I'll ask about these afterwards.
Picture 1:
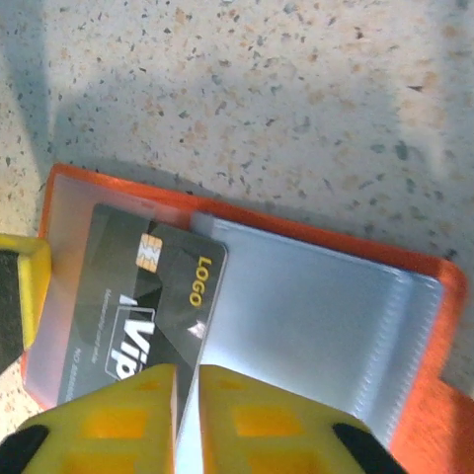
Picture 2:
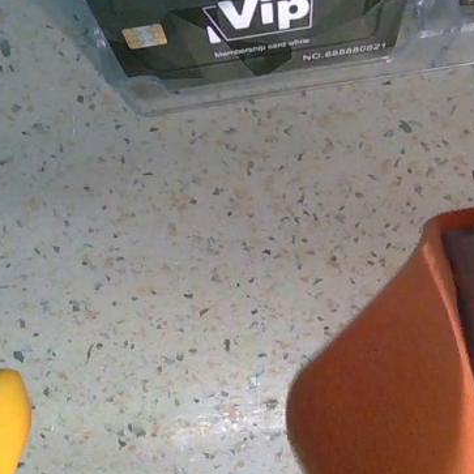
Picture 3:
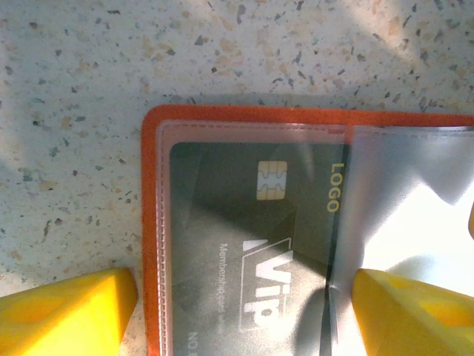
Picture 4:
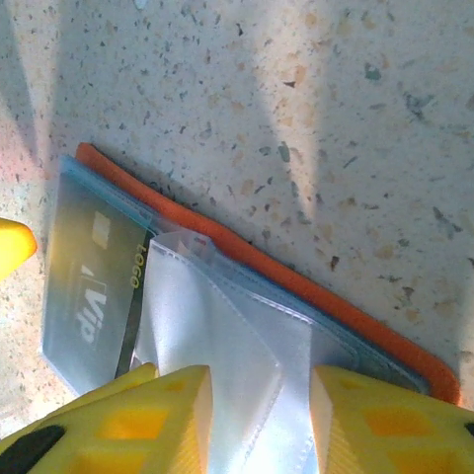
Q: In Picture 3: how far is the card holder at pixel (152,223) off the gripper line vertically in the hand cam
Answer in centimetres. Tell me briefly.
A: Should be 2.2 cm up.
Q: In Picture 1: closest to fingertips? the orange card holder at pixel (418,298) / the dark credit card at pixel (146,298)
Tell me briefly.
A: closer: the dark credit card
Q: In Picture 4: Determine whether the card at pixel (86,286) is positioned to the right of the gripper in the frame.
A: nope
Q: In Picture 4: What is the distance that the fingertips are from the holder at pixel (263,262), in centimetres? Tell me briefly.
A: Looks like 3.1 cm.
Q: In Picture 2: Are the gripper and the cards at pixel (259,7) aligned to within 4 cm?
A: nope
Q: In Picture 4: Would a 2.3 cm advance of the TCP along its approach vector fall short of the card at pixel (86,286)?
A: yep
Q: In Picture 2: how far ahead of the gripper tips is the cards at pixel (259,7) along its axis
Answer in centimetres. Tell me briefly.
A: Something like 8.0 cm.
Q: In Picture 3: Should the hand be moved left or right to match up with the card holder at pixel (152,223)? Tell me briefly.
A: Left for the card holder at pixel (152,223).
